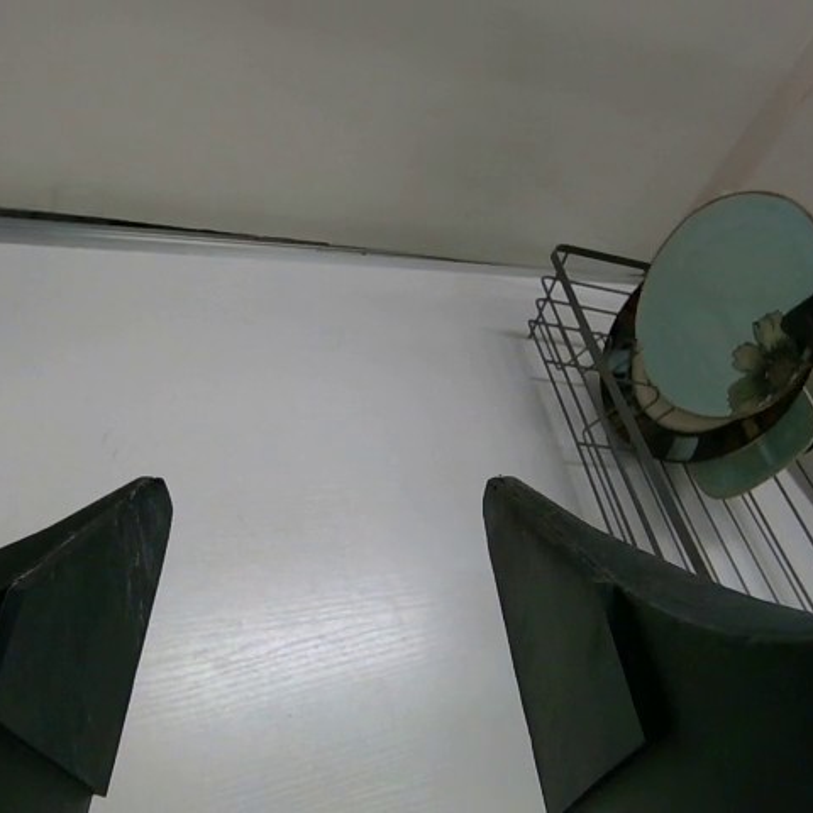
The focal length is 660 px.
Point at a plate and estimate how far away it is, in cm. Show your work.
Pixel: (746, 258)
Opposite edges: (706, 415), (756, 192)
Apparent size = sqrt((756 - 706)^2 + (415 - 192)^2) = 229 px
True size ≈ 19.1 cm
Distance = focal length * true size / apparent size = 660 * 19.1 / 229 = 55.0 cm
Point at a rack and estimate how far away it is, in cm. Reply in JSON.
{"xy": [769, 542], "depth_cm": 68.5}
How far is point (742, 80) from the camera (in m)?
0.763
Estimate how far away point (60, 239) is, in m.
0.614
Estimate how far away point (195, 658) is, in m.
0.423
